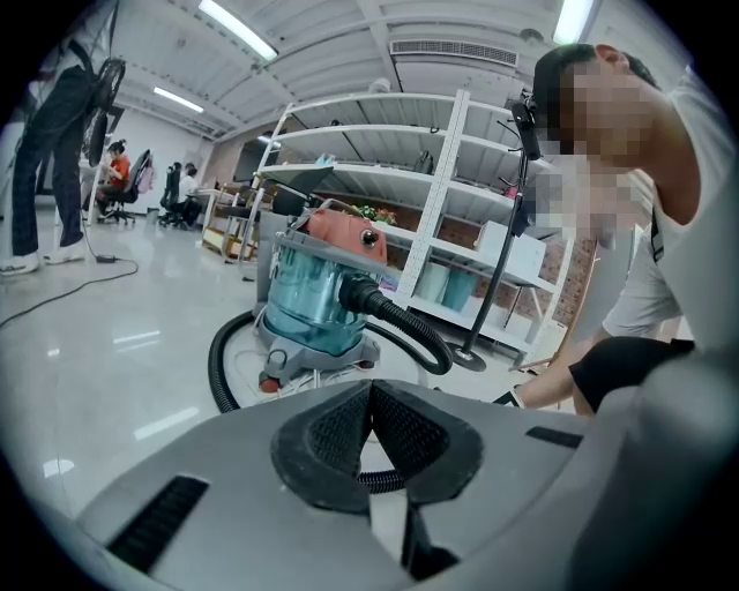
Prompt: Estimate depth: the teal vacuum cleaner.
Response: 373 millimeters.

